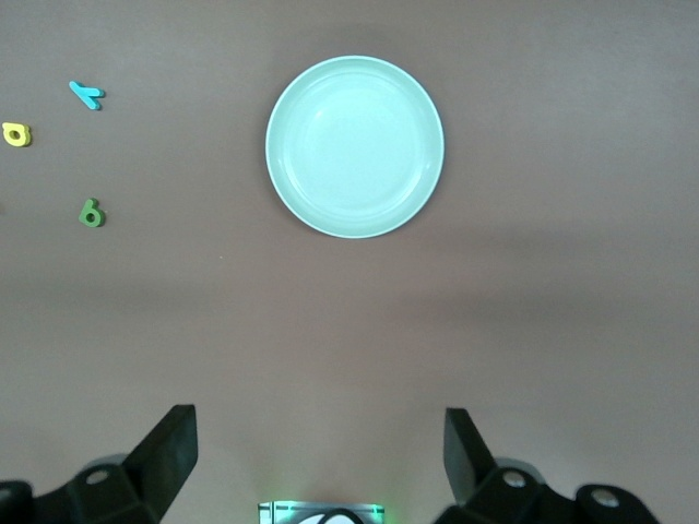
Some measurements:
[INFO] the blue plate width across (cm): 19.8
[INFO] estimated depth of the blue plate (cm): 48.6
